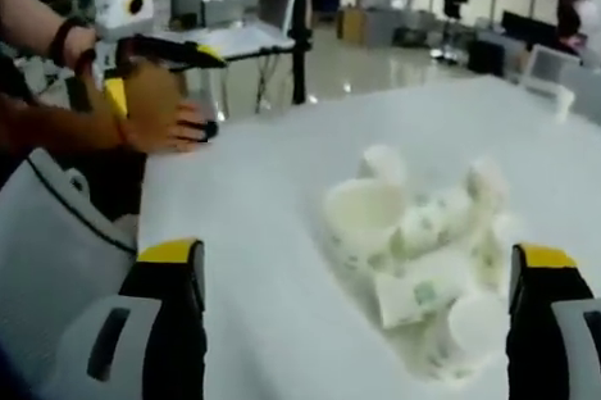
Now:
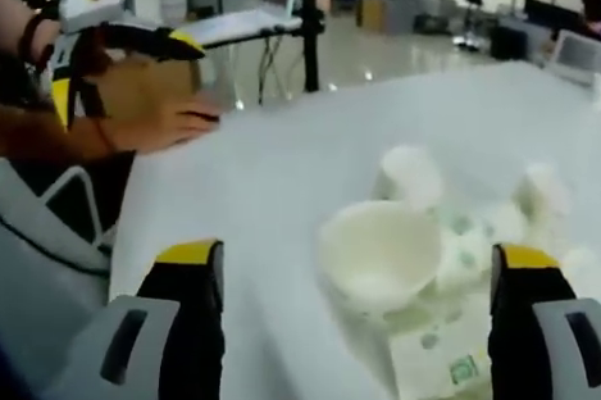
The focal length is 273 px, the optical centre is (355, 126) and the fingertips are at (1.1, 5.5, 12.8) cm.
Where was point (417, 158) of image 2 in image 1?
[390, 153]
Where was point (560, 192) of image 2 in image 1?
[499, 179]
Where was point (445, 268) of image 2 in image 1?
[409, 227]
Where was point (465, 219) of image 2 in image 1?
[425, 197]
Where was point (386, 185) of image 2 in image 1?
[367, 170]
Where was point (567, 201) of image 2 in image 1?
[505, 186]
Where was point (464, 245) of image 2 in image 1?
[424, 214]
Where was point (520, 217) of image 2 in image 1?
[467, 196]
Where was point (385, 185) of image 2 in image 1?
[366, 170]
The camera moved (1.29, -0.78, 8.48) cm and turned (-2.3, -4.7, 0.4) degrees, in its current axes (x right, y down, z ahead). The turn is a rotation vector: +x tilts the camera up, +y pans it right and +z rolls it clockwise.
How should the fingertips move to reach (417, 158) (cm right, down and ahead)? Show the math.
Same point in image 1: (390, 153)
Lens distortion: small
Without the rotation = (390, 153) rotated by (2.3, 4.7, -0.4) degrees = (413, 142)
Parallax in y = 142 - 158 = -16 px
Pixels from centre = 142 - 126 = 16 px
Depth = (focal length * move down - pixels from centre * move ahead) / parallax = (273 * (-0.78) - 16 * 8.48) / (-16) = (-212.94 - 135.68) / (-16) = -348.62 / (-16) = 21.8 cm
Right of the camera = (x - centre x) * depth / focal length = (417 - 355) * 21.8 / 273 = 5.0 cm
Down from the camera = (y - centre y) * depth / focal length = (158 - 126) * 21.8 / 273 = 2.6 cm
Offset = (right, down, depth) - fingertips = (5.0, 2.6, 21.8) - (1.1, 5.5, 12.8) = (3.9, -2.9, 9.0) cm
Between the fingers? no
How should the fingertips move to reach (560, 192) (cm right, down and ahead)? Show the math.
Same point in image 1: (499, 179)
Lens distortion: too large to triangulate
Depth ≈ 17.8 cm
Right of the camera ≈ 17.4 cm
Down from the camera ≈ 5.7 cm
Offset = (right, down, depth) - fingertips = (17.4, 5.7, 17.8) - (1.1, 5.5, 12.8) = (16.3, 0.2, 5.0) cm
Between the fingers? no
